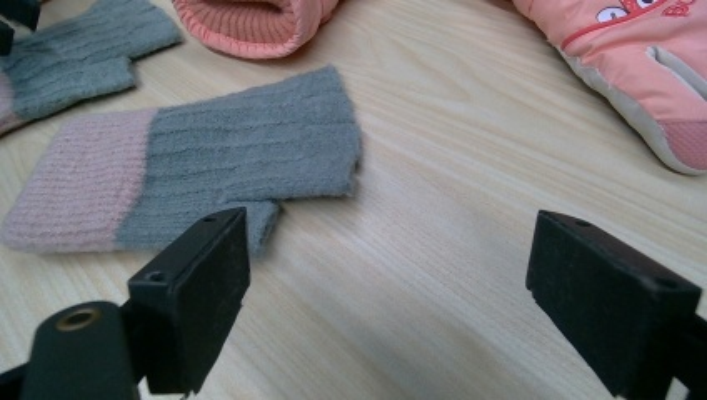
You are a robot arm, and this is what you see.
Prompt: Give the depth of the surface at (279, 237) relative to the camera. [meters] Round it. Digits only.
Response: 0.16

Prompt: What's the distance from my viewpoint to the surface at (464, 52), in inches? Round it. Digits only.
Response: 8

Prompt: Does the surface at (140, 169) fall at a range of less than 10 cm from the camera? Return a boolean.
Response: False

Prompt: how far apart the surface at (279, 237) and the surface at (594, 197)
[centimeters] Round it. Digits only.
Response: 13

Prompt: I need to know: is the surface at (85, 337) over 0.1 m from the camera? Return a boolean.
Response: False

